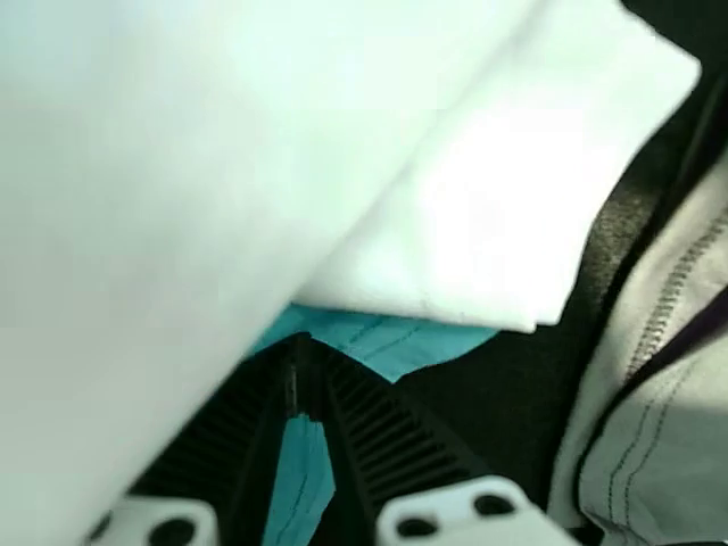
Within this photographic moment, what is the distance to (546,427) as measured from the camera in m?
0.14

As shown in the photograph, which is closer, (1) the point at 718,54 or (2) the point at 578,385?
(1) the point at 718,54

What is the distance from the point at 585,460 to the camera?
0.486 ft

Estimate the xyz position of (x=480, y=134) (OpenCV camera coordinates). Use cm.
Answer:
(2.6, -2.6, 10.4)

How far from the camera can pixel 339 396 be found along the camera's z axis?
125mm

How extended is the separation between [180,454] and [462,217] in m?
0.08

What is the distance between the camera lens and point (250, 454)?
10.7 centimetres

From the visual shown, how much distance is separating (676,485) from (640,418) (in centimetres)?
3.5

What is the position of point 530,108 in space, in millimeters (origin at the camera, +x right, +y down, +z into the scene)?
(35, -30, 101)

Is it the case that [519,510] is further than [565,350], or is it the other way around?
[565,350]

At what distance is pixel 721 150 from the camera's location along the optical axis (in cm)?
10.3

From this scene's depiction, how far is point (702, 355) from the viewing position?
129 millimetres

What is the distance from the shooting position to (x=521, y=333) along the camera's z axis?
12.5cm

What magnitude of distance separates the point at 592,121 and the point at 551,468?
0.10 meters

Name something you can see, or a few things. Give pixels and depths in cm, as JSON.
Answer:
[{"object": "teal shirt", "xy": [375, 339], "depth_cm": 15.3}, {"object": "folded white shirt", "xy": [501, 217], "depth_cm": 10.8}]

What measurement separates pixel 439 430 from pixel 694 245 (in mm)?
68

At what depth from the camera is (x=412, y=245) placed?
121 mm
